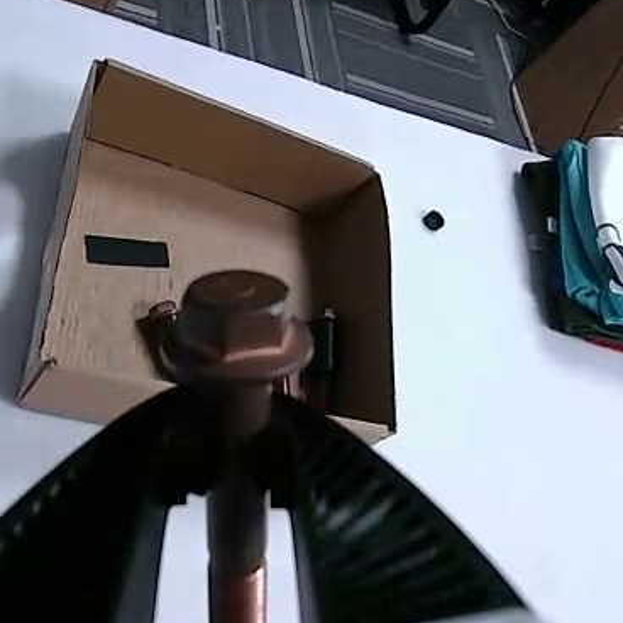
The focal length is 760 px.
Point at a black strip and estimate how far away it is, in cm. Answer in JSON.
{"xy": [107, 249], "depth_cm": 45.9}
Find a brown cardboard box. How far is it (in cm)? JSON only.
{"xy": [166, 165], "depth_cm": 51.0}
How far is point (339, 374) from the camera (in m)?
0.482
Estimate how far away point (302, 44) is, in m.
2.321
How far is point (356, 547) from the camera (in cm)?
9.4
